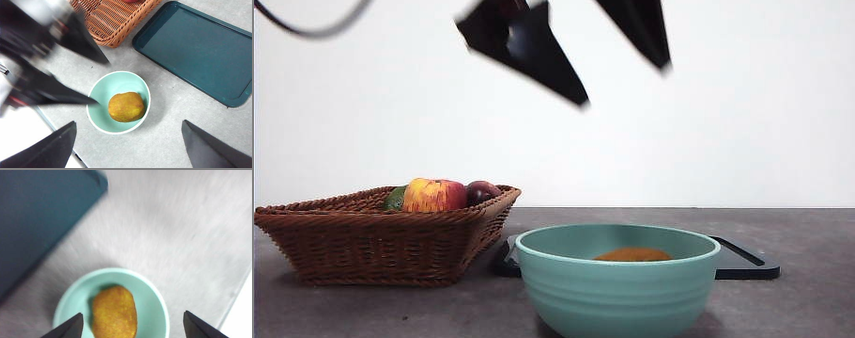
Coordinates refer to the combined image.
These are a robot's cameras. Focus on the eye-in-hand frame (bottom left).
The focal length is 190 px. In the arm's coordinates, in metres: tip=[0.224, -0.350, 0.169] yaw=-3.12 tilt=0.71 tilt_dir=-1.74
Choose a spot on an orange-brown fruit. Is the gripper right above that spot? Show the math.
Orange-brown fruit: pixel (114, 315)
Going straight down, the gripper lands at: (121, 326)
Offset right in the image ~ -0.008 m
Offset up in the image ~ 0.011 m
Image right, in the arm's axes = (cos(yaw), sin(yaw)) = (cos(-3.12), sin(-3.12)) = (-1.000, -0.022)
Image up, in the arm's axes = (-sin(yaw), cos(yaw)) = (0.022, -1.000)
Move = offset right * image right + offset up * image up = -0.008 * (-1.000, -0.022) + 0.011 * (0.022, -1.000) = (0.008, -0.011) m
New position = tip + move = (0.224, -0.350) + (0.008, -0.011) = (0.232, -0.361) m
Length of the move = sqrt(0.008**2 + (-0.011)**2) = 0.014 m
Lined up (within 0.02 m)? 0.014 < 0.02, so yes
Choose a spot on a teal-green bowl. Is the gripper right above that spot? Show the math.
Teal-green bowl: pixel (154, 309)
Going straight down, the gripper lands at: (121, 326)
Offset right in the image ~ 0.041 m
Offset up in the image ~ 0.021 m
Image right, in the arm's axes = (cos(yaw), sin(yaw)) = (cos(-3.12), sin(-3.12)) = (-1.000, -0.022)
Image up, in the arm's axes = (-sin(yaw), cos(yaw)) = (0.022, -1.000)
Move = offset right * image right + offset up * image up = 0.041 * (-1.000, -0.022) + 0.021 * (0.022, -1.000) = (-0.041, -0.022) m
New position = tip + move = (0.224, -0.350) + (-0.041, -0.022) = (0.183, -0.372) m
Length of the move = sqrt((-0.041)**2 + (-0.022)**2) = 0.047 m
Lined up (within 0.02 m)? 0.047 >= 0.02, so no
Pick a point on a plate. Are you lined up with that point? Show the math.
Plate: pixel (78, 301)
Going straight down, the gripper lands at: (121, 326)
Offset right in the image ~ -0.053 m
Offset up in the image ~ 0.033 m
Image right, in the arm's axes = (cos(yaw), sin(yaw)) = (cos(-3.12), sin(-3.12)) = (-1.000, -0.022)
Image up, in the arm's axes = (-sin(yaw), cos(yaw)) = (0.022, -1.000)
Move = offset right * image right + offset up * image up = -0.053 * (-1.000, -0.022) + 0.033 * (0.022, -1.000) = (0.054, -0.032) m
New position = tip + move = (0.224, -0.350) + (0.054, -0.032) = (0.278, -0.382) m
Length of the move = sqrt(0.054**2 + (-0.032)**2) = 0.063 m
Lined up (within 0.02 m)? 0.063 >= 0.02, so no
